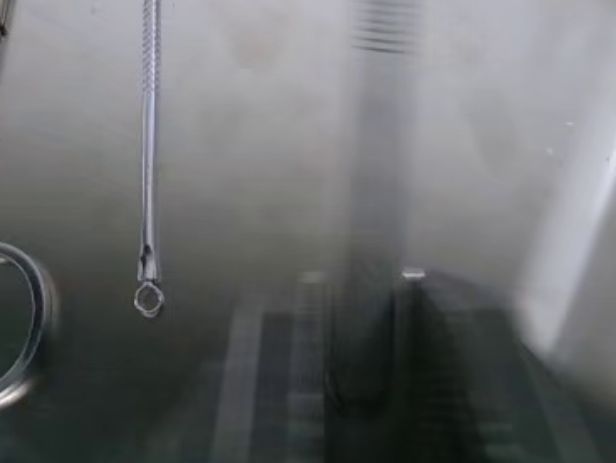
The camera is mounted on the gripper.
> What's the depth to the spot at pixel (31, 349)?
I'd say 105 millimeters.
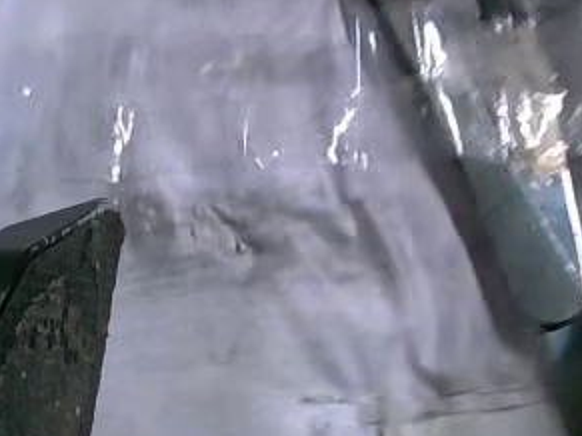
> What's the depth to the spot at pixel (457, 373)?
I'd say 110 millimeters.
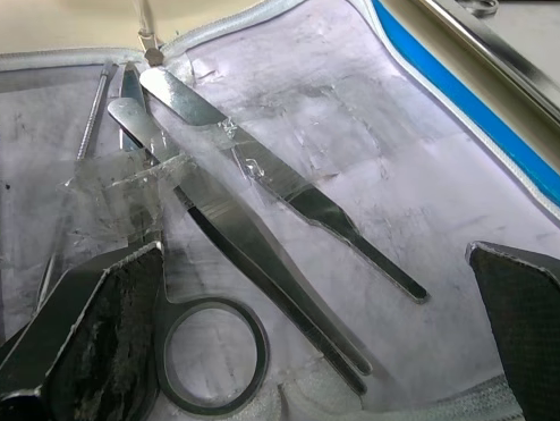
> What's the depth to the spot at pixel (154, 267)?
I'd say 90 millimeters.
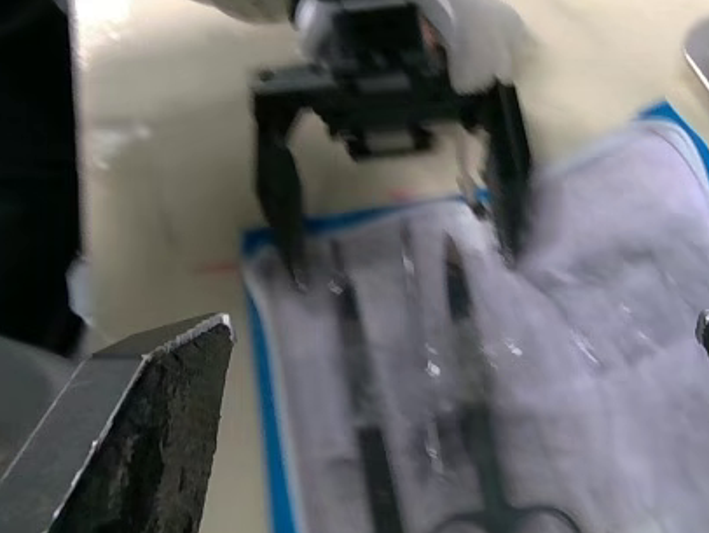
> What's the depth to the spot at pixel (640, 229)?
I'd say 231 millimeters.
